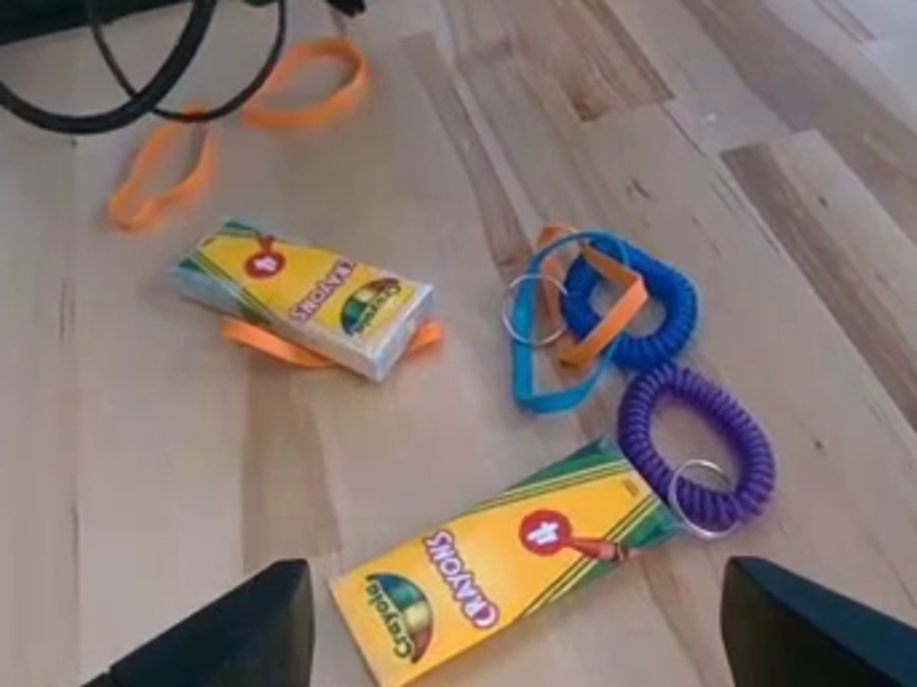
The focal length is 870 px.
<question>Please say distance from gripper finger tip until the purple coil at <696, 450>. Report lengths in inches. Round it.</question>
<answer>7 inches</answer>
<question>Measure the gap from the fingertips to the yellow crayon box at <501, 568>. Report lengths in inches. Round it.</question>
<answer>5 inches</answer>
